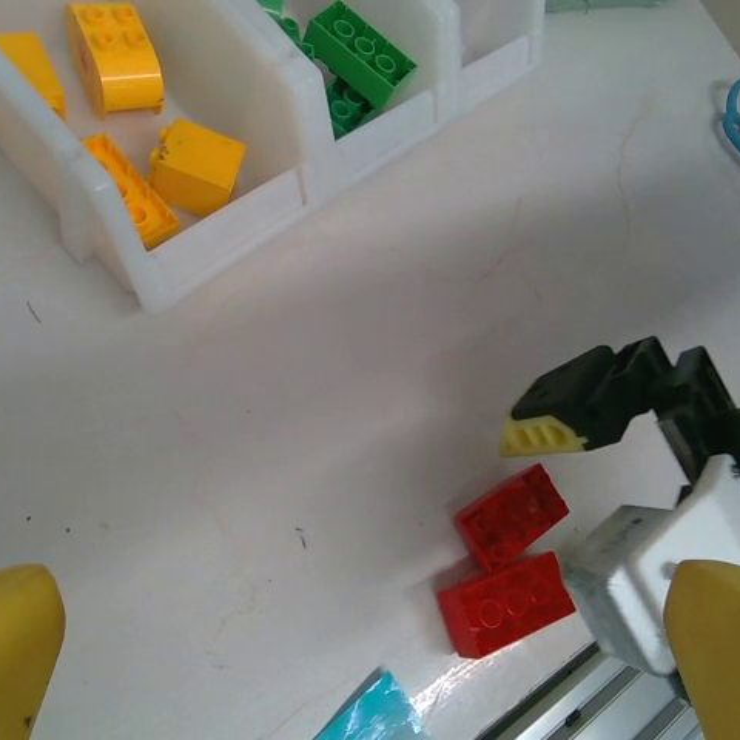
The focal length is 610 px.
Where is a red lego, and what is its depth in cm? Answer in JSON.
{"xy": [500, 608], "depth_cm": 29.2}
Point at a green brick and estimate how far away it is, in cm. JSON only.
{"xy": [356, 53], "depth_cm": 35.3}
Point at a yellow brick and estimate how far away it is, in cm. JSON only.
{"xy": [113, 54], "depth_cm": 30.0}
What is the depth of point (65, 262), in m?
0.295
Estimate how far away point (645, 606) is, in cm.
18.7
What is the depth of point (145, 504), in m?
0.270
